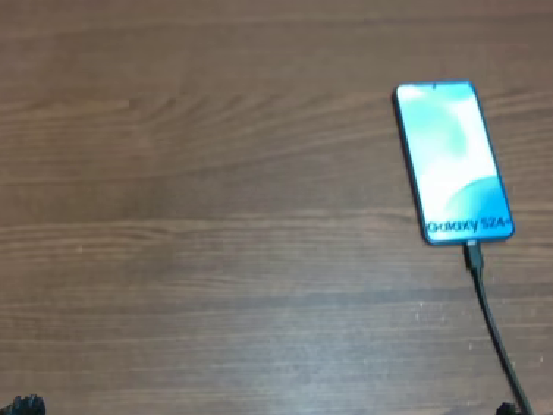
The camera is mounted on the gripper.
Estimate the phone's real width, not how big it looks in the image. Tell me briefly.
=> The width across the phone works out to 0.078 metres.
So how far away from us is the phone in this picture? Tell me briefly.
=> The phone has a depth from the camera of 0.399 metres.
